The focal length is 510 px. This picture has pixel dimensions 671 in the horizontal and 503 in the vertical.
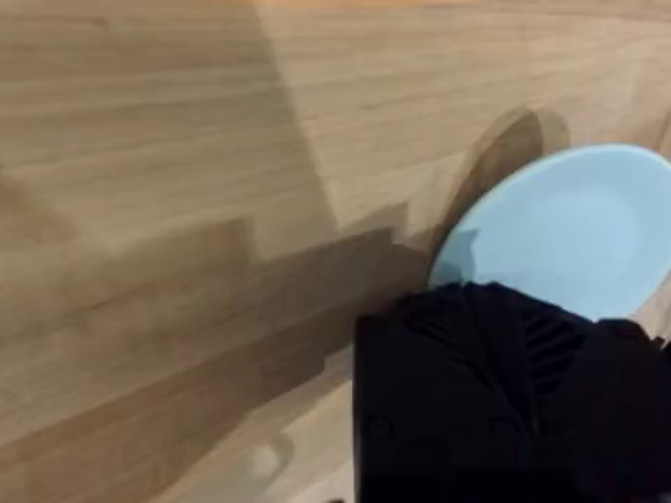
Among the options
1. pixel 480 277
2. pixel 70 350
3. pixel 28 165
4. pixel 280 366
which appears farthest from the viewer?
pixel 480 277

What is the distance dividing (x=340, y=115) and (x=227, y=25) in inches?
1.54

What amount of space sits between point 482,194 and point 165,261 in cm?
11.5

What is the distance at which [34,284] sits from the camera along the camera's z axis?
9.9 cm

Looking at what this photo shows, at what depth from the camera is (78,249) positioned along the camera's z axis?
10.2 centimetres

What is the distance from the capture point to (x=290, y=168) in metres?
0.13

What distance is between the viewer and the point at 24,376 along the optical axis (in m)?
0.11

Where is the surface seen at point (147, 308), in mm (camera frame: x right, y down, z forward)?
(-44, 13, 119)

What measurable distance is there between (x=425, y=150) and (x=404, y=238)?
0.104ft

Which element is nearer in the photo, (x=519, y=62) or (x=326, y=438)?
(x=519, y=62)

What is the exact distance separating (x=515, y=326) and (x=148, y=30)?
13.5 centimetres

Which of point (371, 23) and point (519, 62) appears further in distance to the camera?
point (519, 62)

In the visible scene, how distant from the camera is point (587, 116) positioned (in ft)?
0.77

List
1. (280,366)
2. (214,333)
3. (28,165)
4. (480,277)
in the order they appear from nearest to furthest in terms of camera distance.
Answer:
(28,165) → (214,333) → (280,366) → (480,277)

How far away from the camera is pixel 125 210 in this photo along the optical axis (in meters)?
0.10

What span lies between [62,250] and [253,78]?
0.05m

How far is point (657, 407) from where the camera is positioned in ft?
0.43

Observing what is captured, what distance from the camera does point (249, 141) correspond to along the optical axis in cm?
11.8

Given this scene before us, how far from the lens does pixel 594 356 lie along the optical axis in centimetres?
14.7

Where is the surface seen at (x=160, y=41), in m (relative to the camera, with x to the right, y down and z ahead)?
(-0.033, -0.039, 0.095)

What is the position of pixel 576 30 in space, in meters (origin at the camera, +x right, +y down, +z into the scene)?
(0.092, -0.084, 0.193)

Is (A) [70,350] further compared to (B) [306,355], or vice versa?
(B) [306,355]

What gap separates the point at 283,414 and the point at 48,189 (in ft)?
0.36
